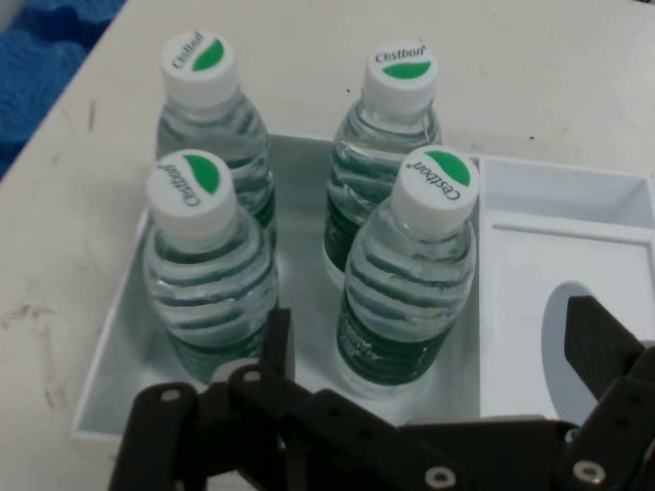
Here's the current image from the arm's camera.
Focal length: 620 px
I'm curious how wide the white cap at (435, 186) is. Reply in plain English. The real width of the white cap at (435, 186) is roughly 3.0 cm.
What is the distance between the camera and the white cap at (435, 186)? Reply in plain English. In camera coordinates, the white cap at (435, 186) has a depth of 23.1 cm.
